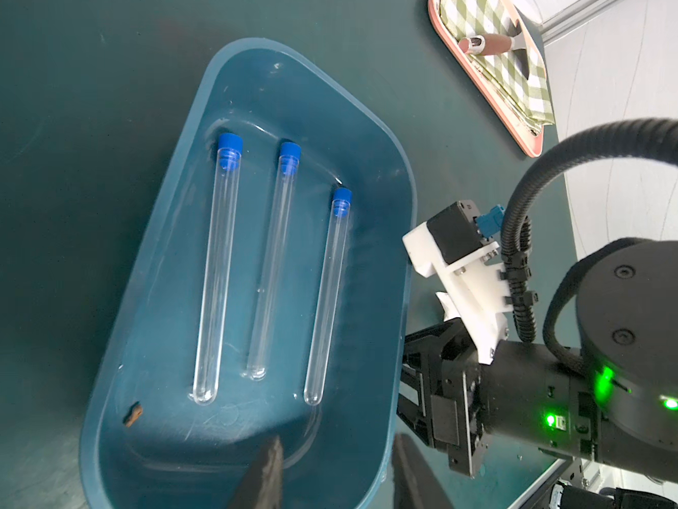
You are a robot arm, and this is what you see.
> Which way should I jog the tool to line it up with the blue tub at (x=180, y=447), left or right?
left
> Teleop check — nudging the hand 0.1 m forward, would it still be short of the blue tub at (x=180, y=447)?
no
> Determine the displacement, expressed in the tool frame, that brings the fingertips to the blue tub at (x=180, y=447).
left 0.088 m, down 0.084 m, forward 0.068 m
